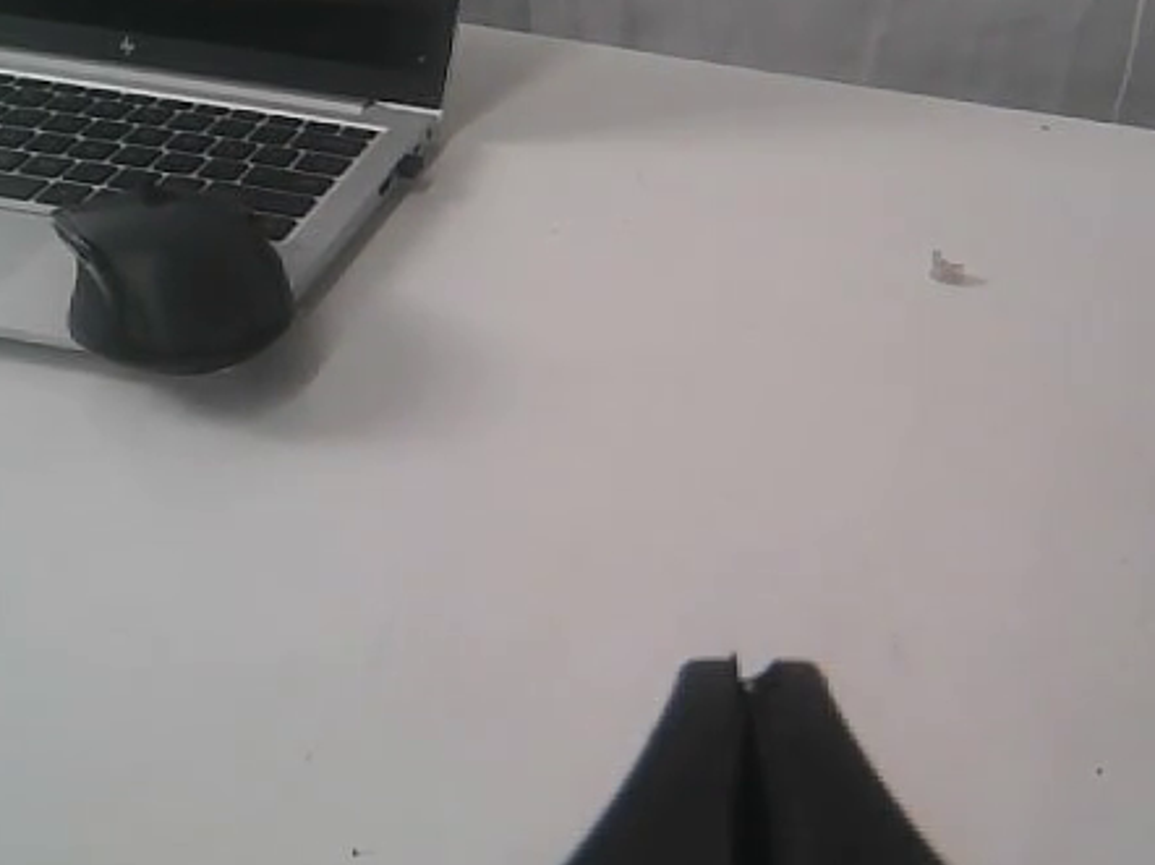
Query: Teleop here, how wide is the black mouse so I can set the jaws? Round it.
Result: Probably around 7 cm.
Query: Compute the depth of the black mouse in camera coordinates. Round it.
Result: 42 cm, roughly.
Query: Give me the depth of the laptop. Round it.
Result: It's roughly 60 cm from the lens.
